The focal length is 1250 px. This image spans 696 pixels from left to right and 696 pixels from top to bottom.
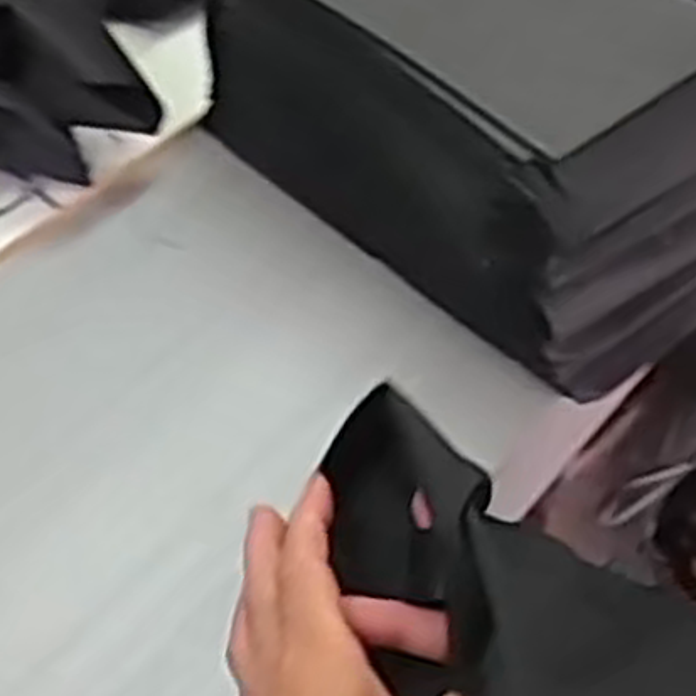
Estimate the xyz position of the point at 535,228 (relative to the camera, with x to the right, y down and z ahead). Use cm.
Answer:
(8.5, -5.5, 58.7)

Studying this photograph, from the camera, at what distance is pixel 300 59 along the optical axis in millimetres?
689

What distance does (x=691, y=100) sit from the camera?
0.641 meters

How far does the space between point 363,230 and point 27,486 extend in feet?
0.759

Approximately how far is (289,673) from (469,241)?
0.288 metres

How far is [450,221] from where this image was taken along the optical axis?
63.8 cm

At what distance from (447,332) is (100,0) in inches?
11.60

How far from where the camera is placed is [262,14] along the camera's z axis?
699 millimetres

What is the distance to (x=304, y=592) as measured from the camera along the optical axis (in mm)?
421

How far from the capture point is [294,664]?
1.320 ft

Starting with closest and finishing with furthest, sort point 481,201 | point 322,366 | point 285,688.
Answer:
1. point 285,688
2. point 481,201
3. point 322,366

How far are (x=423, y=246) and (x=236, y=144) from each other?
160 millimetres

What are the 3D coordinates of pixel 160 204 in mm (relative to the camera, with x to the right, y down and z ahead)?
(-108, -82, 716)

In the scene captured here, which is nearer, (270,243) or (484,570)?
(484,570)

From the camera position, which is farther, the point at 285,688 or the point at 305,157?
the point at 305,157

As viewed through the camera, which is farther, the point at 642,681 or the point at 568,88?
the point at 568,88

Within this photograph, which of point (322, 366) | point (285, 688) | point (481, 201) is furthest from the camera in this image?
point (322, 366)

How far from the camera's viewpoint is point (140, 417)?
0.657 metres

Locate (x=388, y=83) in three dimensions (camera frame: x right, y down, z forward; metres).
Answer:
(0.020, -0.134, 0.640)

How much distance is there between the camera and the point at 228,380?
67.9cm

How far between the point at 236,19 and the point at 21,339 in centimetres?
22.2

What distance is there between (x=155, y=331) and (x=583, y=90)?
25.6cm

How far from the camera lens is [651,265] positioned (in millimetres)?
654
